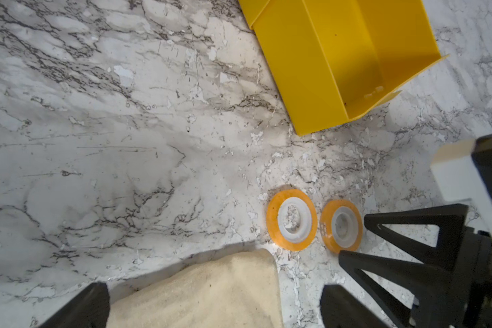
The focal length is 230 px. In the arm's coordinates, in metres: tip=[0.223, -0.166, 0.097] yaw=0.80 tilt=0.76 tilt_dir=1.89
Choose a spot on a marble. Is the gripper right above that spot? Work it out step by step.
Marble: pixel (97, 147)
Where the gripper would land: (167, 257)
Offset right in the image ~ -0.054 m
Offset up in the image ~ 0.076 m
Image right, in the arm's axes = (cos(yaw), sin(yaw)) = (cos(0.80), sin(0.80)) = (0.697, 0.717)
Image up, in the arm's axes = (-sin(yaw), cos(yaw)) = (-0.717, 0.697)
Move = offset right * image right + offset up * image up = -0.054 * (0.697, 0.717) + 0.076 * (-0.717, 0.697) = (-0.092, 0.014) m
New position = tip + move = (0.223, -0.166) + (-0.092, 0.014) = (0.131, -0.152) m
Distance to move = sqrt((-0.092)**2 + 0.014**2) = 0.093 m
Lined up (within 0.02 m)? 0.093 >= 0.02, so no
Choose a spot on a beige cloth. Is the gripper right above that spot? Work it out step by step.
Beige cloth: pixel (207, 316)
Where the gripper would land: (167, 257)
Offset right in the image ~ 0.031 m
Offset up in the image ~ -0.041 m
Image right, in the arm's axes = (cos(yaw), sin(yaw)) = (cos(0.80), sin(0.80)) = (0.697, 0.717)
Image up, in the arm's axes = (-sin(yaw), cos(yaw)) = (-0.717, 0.697)
Move = offset right * image right + offset up * image up = 0.031 * (0.697, 0.717) + (-0.041) * (-0.717, 0.697) = (0.051, -0.006) m
New position = tip + move = (0.223, -0.166) + (0.051, -0.006) = (0.274, -0.172) m
Distance to move = sqrt(0.051**2 + (-0.006)**2) = 0.051 m
Lined up (within 0.02 m)? 0.051 >= 0.02, so no
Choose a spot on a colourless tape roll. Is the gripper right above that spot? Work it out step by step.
Colourless tape roll: pixel (290, 209)
Where the gripper would land: (167, 257)
Offset right in the image ~ 0.120 m
Offset up in the image ~ 0.034 m
Image right, in the arm's axes = (cos(yaw), sin(yaw)) = (cos(0.80), sin(0.80)) = (0.697, 0.717)
Image up, in the arm's axes = (-sin(yaw), cos(yaw)) = (-0.717, 0.697)
Move = offset right * image right + offset up * image up = 0.120 * (0.697, 0.717) + 0.034 * (-0.717, 0.697) = (0.059, 0.110) m
New position = tip + move = (0.223, -0.166) + (0.059, 0.110) = (0.282, -0.056) m
Distance to move = sqrt(0.059**2 + 0.110**2) = 0.125 m
Lined up (within 0.02 m)? 0.125 >= 0.02, so no
